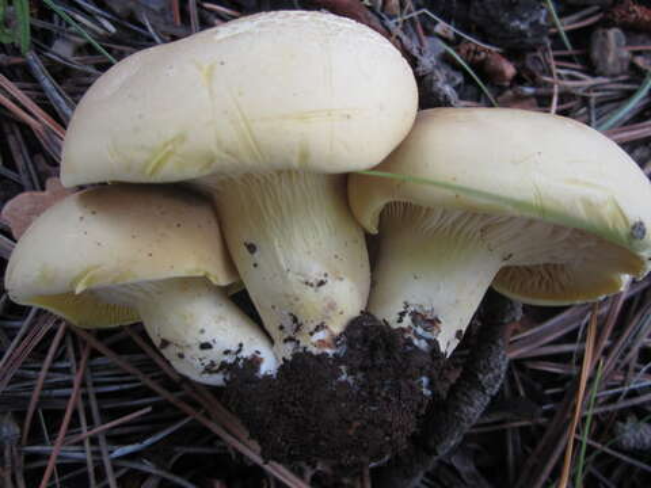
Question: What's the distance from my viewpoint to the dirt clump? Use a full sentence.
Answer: The depth at the dirt clump is 20.0 cm.

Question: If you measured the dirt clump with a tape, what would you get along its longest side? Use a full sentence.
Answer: In the real world, the longest dimension of the dirt clump is about 6.2 cm.

